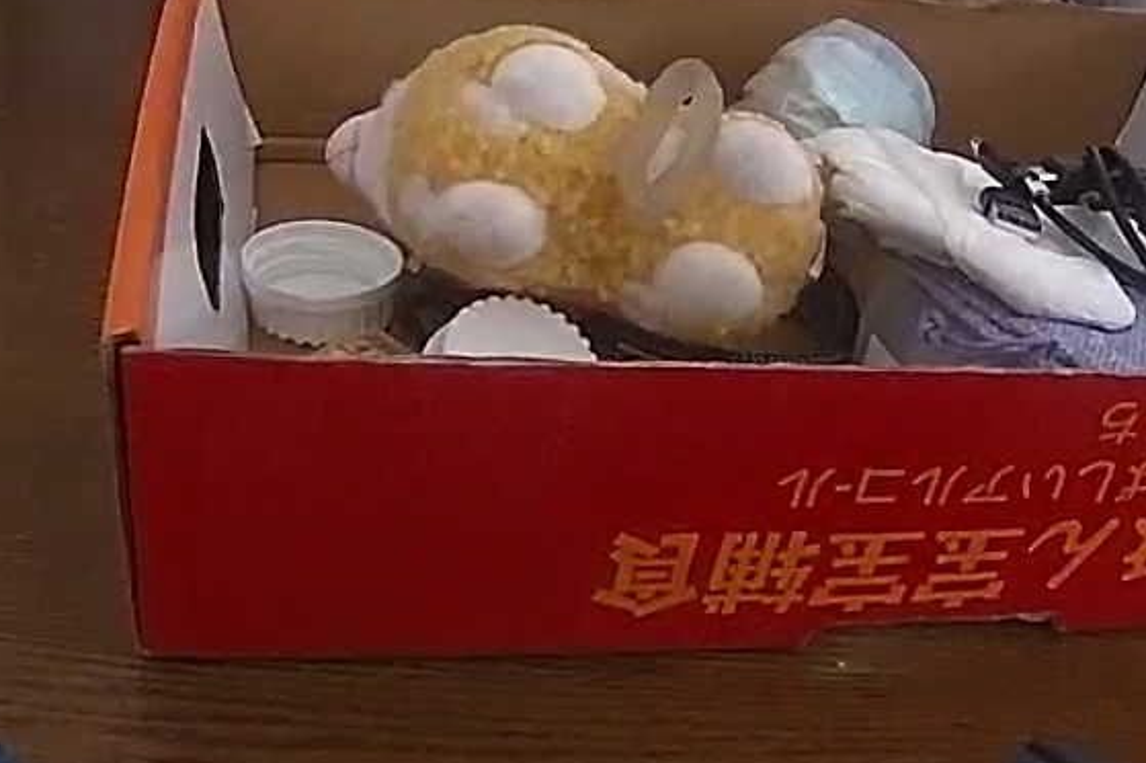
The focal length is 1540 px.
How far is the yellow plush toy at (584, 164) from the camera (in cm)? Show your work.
True span ≈ 5.5 cm
Edges: (550, 298), (611, 62)
Span in the image = sqrt((611 - 550)^2 + (298 - 62)^2) = 244 px
Depth = focal length * true span / span in the image = 1540 * 5.5 / 244 = 34.7 cm
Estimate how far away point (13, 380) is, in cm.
36.1
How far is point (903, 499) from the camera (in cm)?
28.1
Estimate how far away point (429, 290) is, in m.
0.40
